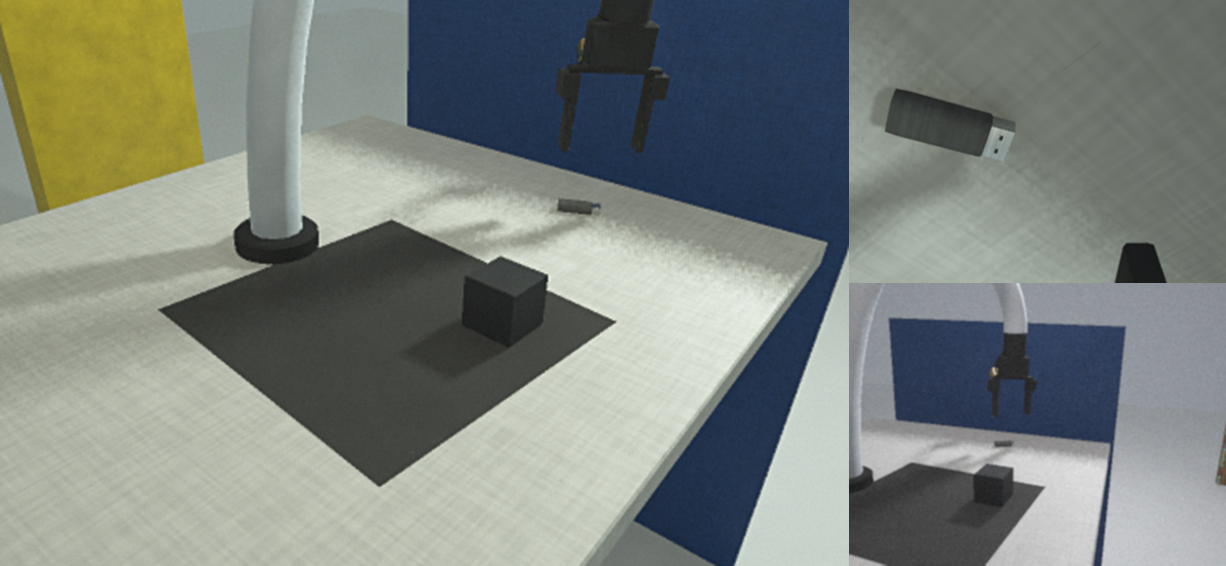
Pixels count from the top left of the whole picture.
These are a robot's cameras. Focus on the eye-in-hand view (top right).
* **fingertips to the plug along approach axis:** 2.6 in
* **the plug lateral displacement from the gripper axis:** left by 0.6 in
